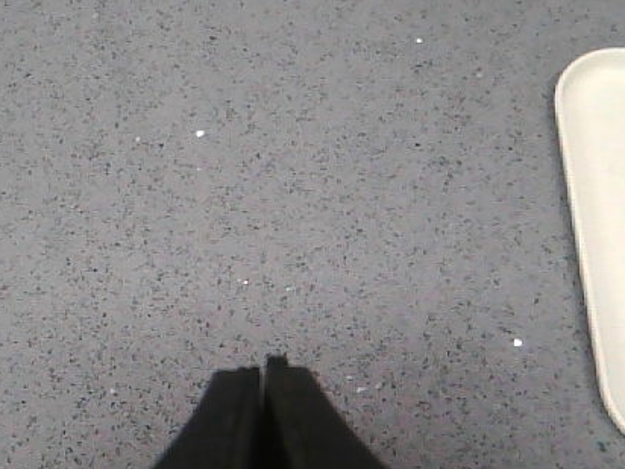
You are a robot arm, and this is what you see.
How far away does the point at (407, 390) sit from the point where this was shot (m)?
0.361 m
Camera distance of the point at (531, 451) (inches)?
13.8 in
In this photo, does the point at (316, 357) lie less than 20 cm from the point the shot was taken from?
No
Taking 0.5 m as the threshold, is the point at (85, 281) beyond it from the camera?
No
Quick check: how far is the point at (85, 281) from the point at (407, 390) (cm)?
17.4 cm
